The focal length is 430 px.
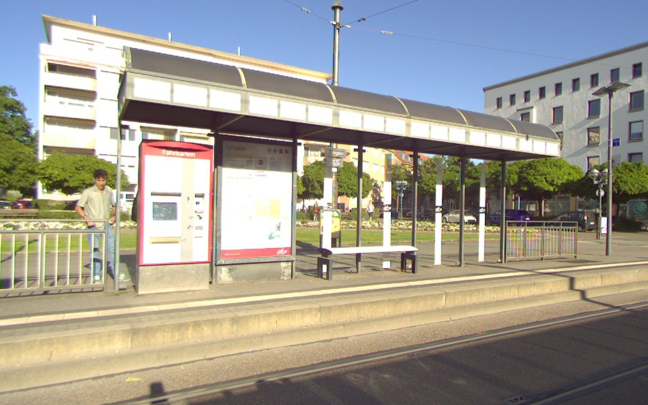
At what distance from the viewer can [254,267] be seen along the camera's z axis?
6797 mm

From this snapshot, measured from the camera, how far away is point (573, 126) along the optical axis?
157ft

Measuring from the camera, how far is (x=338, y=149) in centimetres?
1391

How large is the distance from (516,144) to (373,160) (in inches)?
2709

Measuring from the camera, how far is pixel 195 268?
5.94m

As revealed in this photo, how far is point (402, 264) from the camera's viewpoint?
8.16 m

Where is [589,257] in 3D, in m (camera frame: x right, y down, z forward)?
(6.40, 1.28, 10.07)

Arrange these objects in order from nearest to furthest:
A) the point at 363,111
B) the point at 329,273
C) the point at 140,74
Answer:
the point at 140,74
the point at 363,111
the point at 329,273

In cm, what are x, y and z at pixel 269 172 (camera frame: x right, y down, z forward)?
(-87, -46, 683)

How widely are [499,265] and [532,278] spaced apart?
1.55 m

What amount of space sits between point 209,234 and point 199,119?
169cm

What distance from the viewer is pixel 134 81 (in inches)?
186

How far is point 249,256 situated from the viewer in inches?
261

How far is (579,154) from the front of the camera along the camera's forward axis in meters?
47.4

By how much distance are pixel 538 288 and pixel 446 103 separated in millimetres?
3394

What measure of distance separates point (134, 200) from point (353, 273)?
3.56 meters

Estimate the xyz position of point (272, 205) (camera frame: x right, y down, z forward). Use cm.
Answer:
(-81, 5, 691)

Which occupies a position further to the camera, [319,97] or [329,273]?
[329,273]

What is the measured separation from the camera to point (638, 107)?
42.1 meters

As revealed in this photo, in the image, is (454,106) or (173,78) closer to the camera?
(173,78)

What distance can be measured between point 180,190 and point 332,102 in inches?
92.9

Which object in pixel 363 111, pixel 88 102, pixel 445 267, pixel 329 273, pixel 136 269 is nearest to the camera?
pixel 136 269
